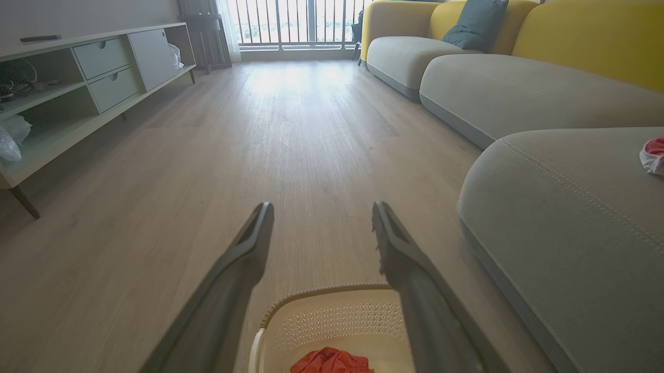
depth of the spot at pixel (488, 88)
Tell me briefly.
Depth: 1.06 m.
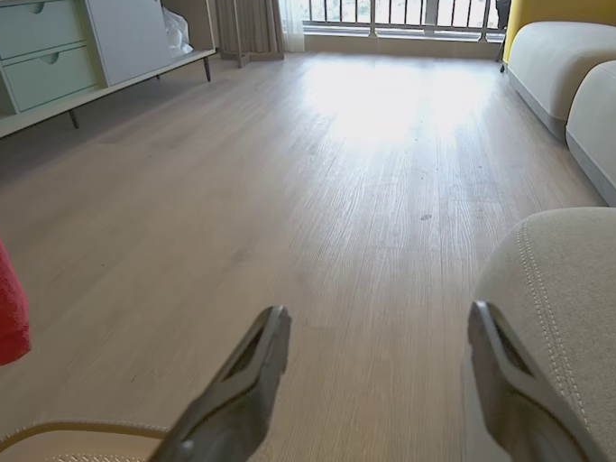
depth of the spot at pixel (4, 209)
Tell me briefly.
Depth: 1.31 m.
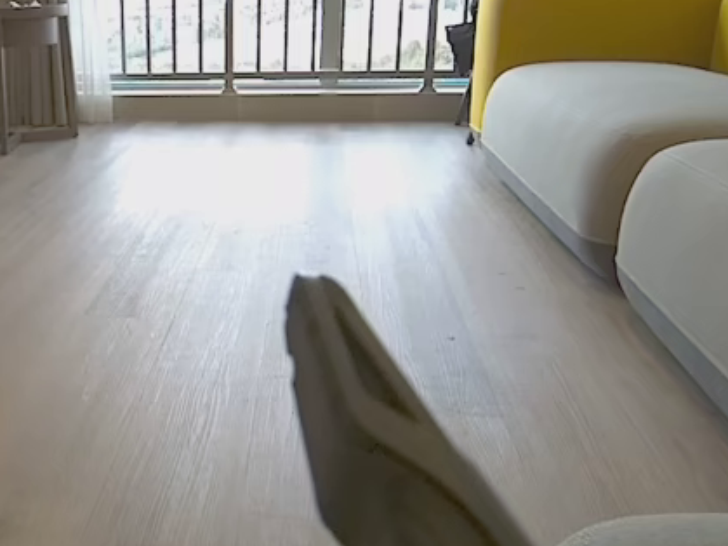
depth of the spot at pixel (172, 106)
Tell me briefly.
Depth: 3.46 m.
